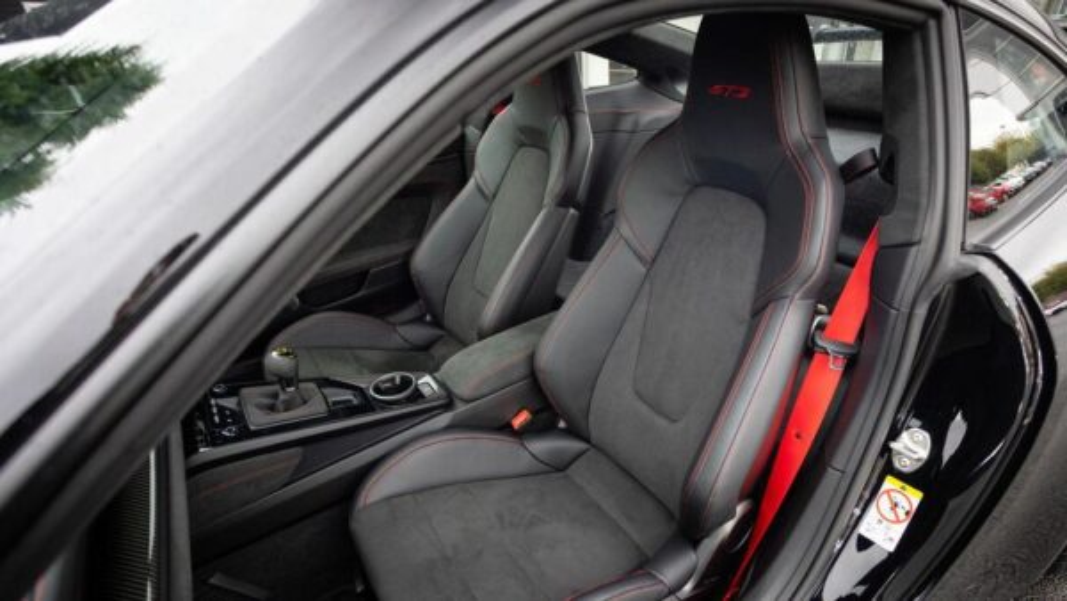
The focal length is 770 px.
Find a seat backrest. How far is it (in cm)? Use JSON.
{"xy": [706, 278], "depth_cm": 126.9}
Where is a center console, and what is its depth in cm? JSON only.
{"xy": [336, 431], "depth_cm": 141.5}
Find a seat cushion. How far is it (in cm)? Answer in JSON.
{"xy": [365, 345], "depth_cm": 204.4}
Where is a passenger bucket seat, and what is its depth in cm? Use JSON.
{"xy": [479, 242], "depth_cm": 209.7}
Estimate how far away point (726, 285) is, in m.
1.237
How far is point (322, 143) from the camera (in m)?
0.619
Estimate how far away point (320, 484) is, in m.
1.377
